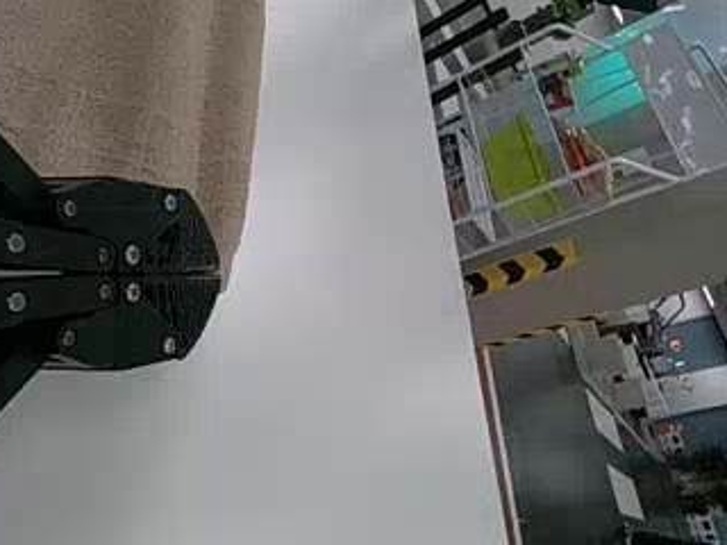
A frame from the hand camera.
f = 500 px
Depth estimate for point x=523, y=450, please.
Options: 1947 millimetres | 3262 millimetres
3262 millimetres
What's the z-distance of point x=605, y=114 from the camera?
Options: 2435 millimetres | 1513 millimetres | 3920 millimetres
2435 millimetres
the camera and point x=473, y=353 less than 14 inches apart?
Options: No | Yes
No
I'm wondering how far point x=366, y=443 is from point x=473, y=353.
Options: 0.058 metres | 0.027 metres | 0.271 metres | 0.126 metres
0.271 metres
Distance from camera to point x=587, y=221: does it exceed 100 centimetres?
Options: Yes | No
Yes
